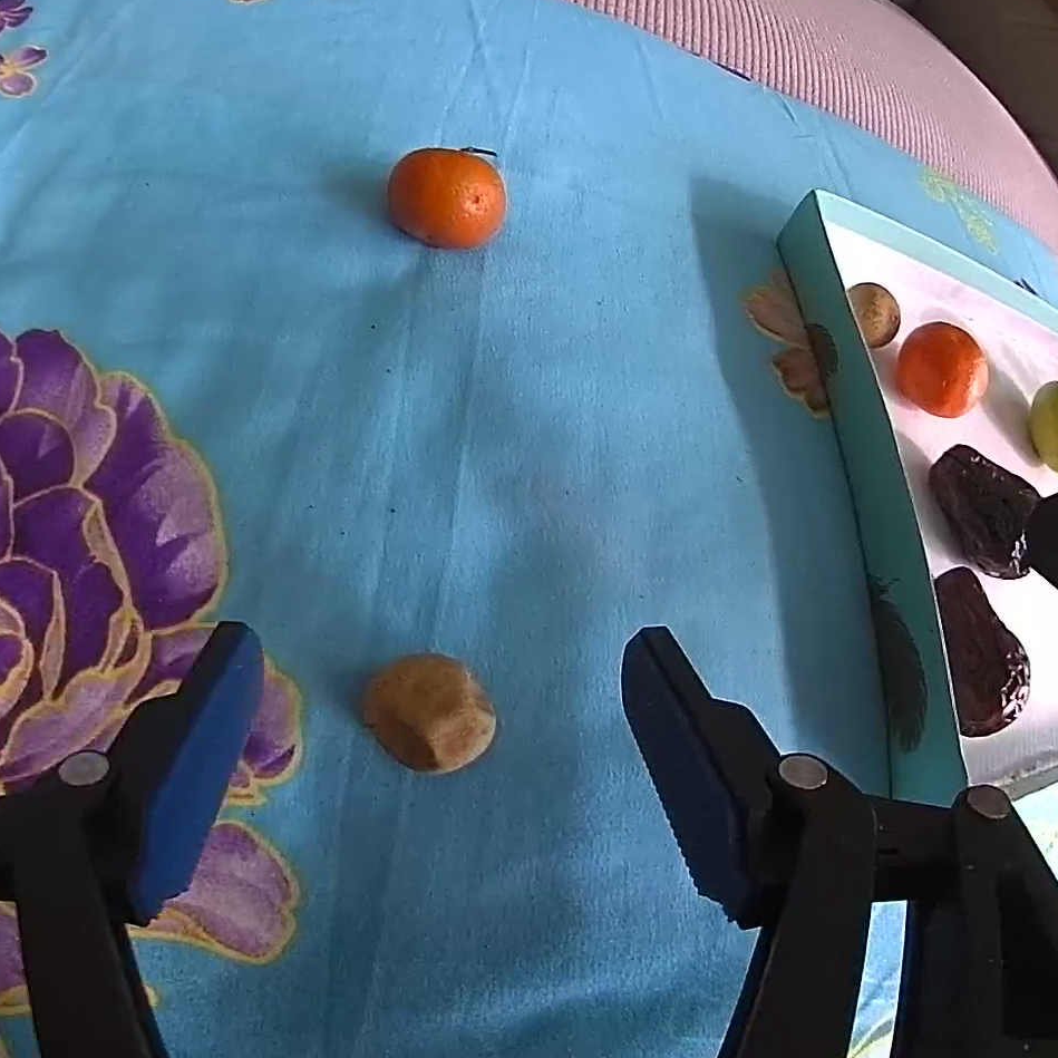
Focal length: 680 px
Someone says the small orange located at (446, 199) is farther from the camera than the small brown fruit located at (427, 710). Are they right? yes
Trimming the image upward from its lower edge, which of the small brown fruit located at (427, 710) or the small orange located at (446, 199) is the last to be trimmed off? the small orange
